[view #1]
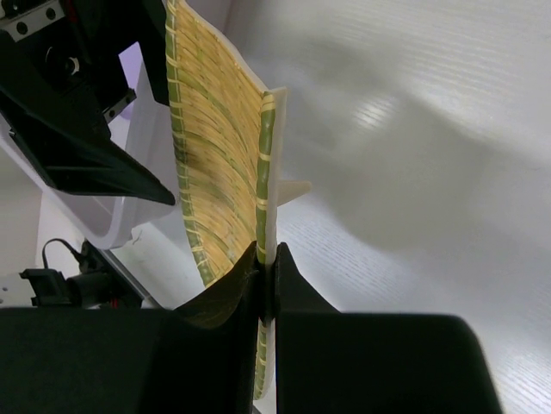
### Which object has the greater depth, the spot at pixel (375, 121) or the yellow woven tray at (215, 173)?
spot at pixel (375, 121)

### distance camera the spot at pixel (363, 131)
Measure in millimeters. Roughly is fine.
319

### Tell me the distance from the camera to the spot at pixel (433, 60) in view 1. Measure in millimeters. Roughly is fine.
277

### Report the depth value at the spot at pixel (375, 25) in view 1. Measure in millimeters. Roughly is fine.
300

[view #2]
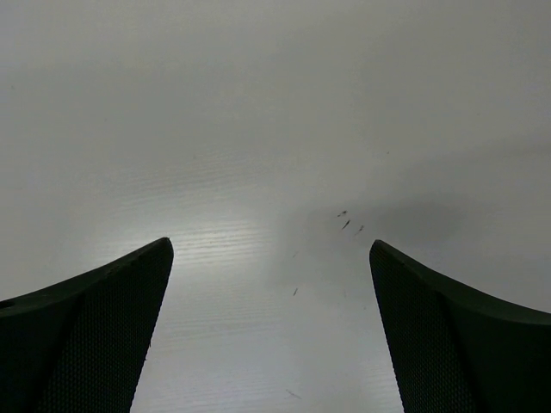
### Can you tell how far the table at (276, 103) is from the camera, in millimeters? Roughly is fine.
334

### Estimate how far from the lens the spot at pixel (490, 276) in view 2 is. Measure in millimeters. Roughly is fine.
311

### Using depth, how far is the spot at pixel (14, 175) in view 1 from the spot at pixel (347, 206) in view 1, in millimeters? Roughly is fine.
696

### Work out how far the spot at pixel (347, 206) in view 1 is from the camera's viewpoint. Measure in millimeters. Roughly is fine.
337

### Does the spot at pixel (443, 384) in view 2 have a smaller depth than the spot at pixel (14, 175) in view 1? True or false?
true

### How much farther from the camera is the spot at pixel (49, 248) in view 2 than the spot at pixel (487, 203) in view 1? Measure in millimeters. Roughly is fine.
77

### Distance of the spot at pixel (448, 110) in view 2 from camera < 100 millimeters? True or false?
false

